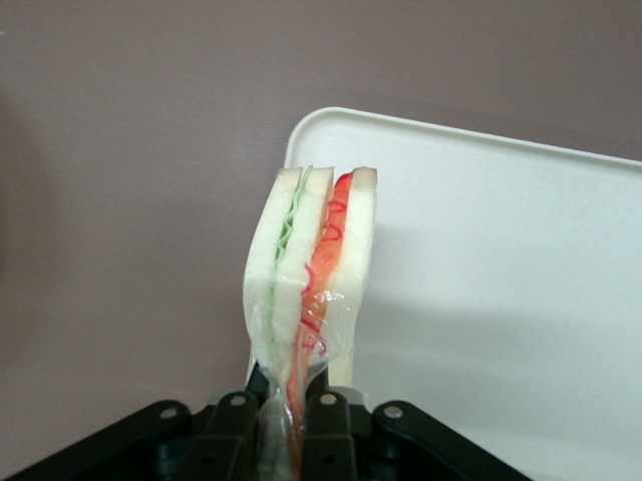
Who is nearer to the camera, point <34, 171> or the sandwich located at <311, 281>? the sandwich located at <311, 281>
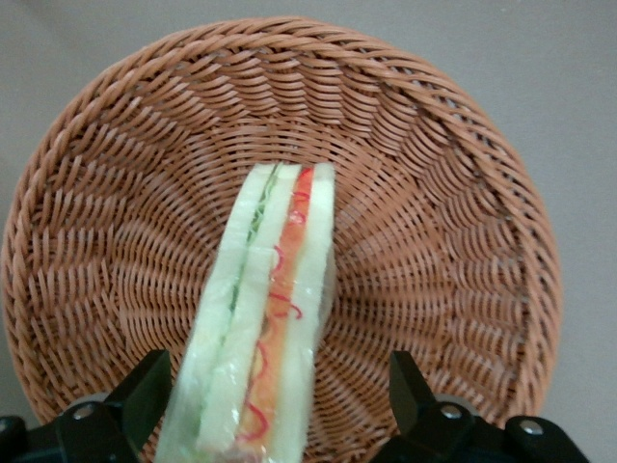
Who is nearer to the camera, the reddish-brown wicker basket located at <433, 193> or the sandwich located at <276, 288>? the sandwich
